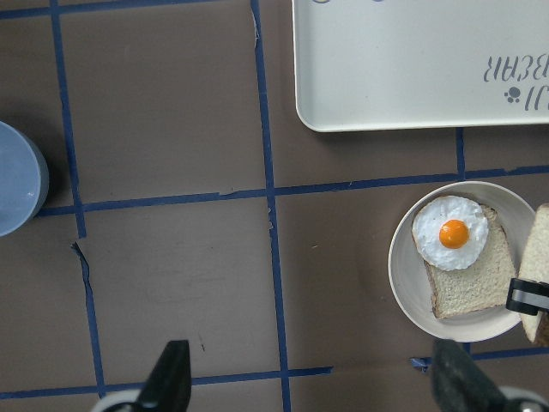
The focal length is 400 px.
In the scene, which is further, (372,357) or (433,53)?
(372,357)

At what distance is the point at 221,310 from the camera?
0.511 metres

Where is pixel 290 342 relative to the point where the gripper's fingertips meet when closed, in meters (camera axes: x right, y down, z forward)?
(0.005, 0.117, 0.355)

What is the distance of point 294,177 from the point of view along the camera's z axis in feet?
1.627

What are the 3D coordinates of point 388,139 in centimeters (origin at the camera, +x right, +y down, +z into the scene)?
(13.8, -8.4, 49.3)

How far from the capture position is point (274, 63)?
48.2 cm

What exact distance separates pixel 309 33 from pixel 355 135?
0.134 metres

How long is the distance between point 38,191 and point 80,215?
0.192 ft

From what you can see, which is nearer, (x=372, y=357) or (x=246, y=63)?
(x=246, y=63)

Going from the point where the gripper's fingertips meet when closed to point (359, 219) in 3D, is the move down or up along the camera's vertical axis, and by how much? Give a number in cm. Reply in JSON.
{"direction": "up", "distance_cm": 4.3}

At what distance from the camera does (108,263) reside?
1.650 ft

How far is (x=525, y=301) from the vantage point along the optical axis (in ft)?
1.078

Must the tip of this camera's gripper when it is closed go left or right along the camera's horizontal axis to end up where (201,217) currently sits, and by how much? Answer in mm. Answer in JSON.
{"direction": "left", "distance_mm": 107}

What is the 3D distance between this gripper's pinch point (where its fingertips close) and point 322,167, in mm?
354

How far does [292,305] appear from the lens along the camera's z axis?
51.1 centimetres

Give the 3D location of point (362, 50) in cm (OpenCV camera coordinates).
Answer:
(10.3, -19.0, 48.1)

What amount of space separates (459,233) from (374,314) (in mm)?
146

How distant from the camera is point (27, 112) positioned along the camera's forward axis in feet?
1.587

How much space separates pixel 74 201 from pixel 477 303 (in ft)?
1.694

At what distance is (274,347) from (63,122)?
385mm

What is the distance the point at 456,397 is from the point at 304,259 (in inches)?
15.02

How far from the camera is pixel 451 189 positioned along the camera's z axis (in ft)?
1.567

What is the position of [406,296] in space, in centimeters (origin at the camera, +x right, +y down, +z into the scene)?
(16.1, 11.1, 49.4)

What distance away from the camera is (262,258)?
50.5cm
